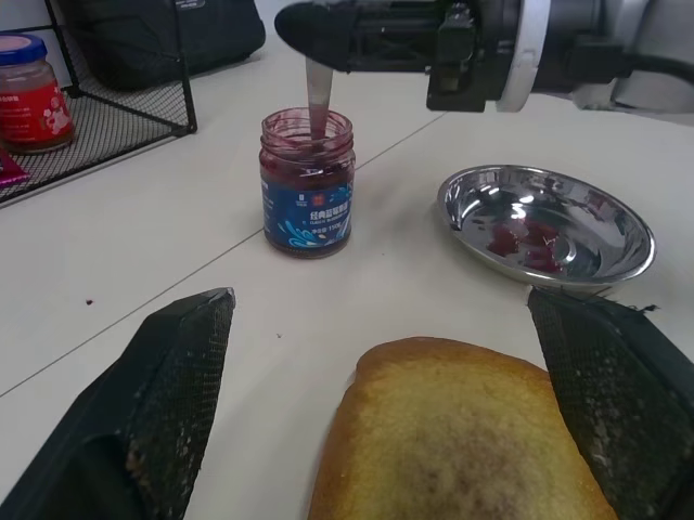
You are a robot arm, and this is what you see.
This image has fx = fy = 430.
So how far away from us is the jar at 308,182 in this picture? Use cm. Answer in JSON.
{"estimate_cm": 24.1}
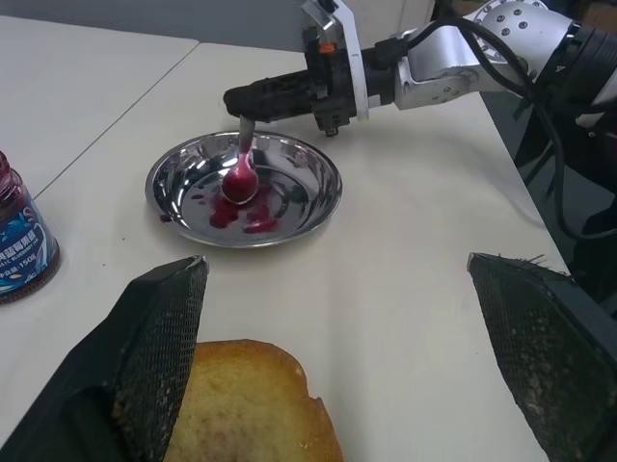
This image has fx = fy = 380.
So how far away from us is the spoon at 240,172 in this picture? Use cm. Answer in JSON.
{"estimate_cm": 28.6}
